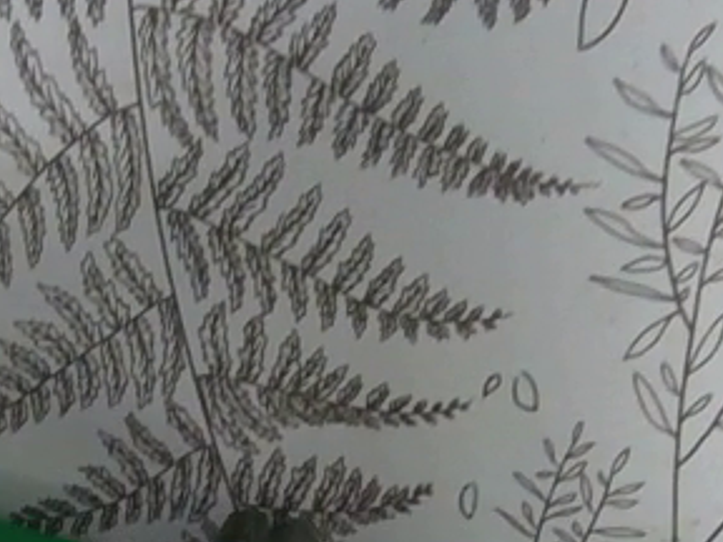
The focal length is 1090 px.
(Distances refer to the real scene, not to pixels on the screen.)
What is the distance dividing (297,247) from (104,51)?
3.4cm

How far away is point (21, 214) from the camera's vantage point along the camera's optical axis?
0.143m

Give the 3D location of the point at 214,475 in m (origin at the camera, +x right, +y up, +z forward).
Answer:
(-0.020, -0.028, 0.148)

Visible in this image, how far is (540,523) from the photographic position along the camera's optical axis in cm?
14.2

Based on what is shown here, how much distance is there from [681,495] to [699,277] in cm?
2.8

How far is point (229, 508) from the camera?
14.9 centimetres

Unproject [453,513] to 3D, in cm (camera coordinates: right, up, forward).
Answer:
(1.2, -3.2, 14.4)

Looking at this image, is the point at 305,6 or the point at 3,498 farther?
the point at 3,498

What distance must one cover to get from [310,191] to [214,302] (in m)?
0.019

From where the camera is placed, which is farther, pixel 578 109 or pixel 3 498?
pixel 3 498

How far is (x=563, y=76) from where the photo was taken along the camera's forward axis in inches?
5.12

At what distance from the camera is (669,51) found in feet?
0.419

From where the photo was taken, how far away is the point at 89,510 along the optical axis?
0.152 m

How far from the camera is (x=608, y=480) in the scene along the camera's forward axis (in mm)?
140

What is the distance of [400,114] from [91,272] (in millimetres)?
46

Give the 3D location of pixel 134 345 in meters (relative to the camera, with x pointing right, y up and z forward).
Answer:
(-0.031, -0.010, 0.145)

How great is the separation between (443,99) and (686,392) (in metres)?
0.047

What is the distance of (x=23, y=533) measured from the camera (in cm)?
15.0

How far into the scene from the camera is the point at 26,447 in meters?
0.151
